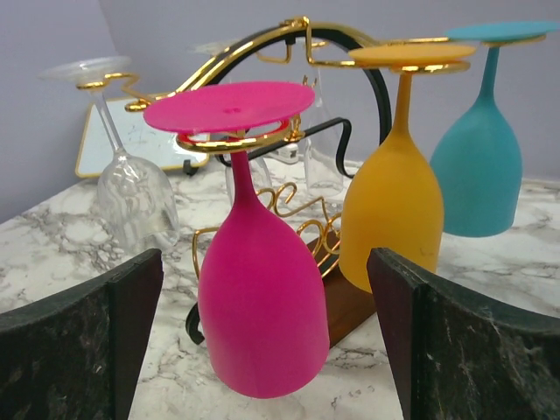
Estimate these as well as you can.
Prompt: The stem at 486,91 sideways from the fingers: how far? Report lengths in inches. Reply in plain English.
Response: For the fingers to line up with the stem at 486,91, the hand should shift 7.0 in to the right.

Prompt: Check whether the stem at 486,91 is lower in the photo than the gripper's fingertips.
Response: No.

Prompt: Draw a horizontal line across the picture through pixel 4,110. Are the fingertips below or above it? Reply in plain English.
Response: In the picture, the fingertips are below pixel 4,110.

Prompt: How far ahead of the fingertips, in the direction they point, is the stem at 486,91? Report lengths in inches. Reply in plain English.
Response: The gripper's remaining advance to be level with the stem at 486,91 is 6.7 in.

